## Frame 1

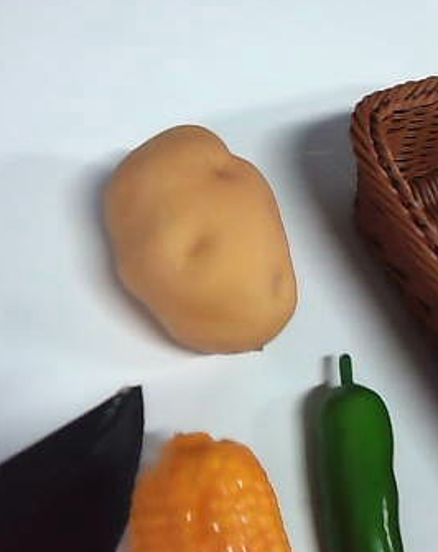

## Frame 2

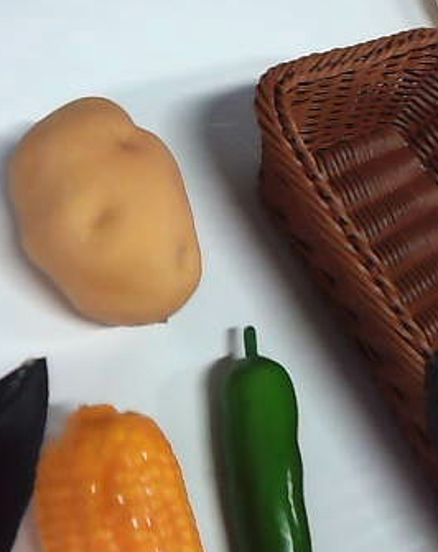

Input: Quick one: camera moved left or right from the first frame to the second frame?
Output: right
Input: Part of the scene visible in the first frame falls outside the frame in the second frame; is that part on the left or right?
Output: left
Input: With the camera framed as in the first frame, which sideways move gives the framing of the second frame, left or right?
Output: right
